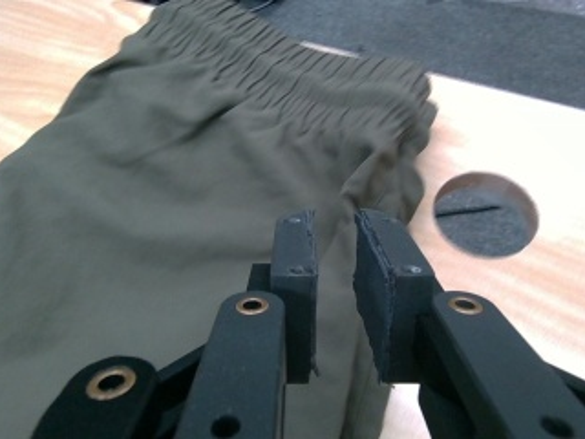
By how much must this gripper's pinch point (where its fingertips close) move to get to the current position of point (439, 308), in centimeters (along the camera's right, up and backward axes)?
(1.4, -0.9, 4.4)

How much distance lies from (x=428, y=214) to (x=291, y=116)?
3.44 inches

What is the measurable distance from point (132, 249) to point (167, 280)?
0.025 metres

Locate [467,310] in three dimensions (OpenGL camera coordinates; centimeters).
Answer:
(3.0, -1.6, -6.8)

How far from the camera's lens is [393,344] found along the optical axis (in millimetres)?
76

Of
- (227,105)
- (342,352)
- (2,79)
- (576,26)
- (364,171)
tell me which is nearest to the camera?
(342,352)

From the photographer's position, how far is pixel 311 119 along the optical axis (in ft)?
0.672

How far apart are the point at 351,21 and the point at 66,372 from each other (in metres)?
1.319

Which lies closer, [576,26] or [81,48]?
[81,48]

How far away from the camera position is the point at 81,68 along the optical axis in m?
0.311

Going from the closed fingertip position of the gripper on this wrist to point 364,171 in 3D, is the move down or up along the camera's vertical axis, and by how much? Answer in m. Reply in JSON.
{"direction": "up", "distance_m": 0.028}

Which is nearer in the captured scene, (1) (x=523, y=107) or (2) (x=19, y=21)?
(1) (x=523, y=107)

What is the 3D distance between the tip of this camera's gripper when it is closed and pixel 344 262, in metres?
0.058

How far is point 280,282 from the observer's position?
7.5cm

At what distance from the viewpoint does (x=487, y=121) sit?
0.731ft

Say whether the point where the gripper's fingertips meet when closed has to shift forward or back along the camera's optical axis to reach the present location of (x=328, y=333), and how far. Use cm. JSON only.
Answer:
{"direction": "forward", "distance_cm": 4.3}

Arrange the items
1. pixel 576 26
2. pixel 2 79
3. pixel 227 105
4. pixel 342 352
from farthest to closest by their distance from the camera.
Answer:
pixel 576 26 > pixel 2 79 > pixel 227 105 > pixel 342 352

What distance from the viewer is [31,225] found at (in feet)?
0.677

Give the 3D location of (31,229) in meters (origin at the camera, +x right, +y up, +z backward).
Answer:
(-0.133, -0.005, -0.206)

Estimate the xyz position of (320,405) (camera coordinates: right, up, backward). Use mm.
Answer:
(10, -65, -138)

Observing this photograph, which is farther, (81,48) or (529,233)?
(81,48)

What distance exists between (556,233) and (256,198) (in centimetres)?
14.5

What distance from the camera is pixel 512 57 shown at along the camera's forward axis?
1.058 m

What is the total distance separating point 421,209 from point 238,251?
0.312 ft

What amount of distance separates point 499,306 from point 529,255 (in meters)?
0.030

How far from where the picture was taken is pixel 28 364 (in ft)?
0.612

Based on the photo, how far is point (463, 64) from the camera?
3.547 ft
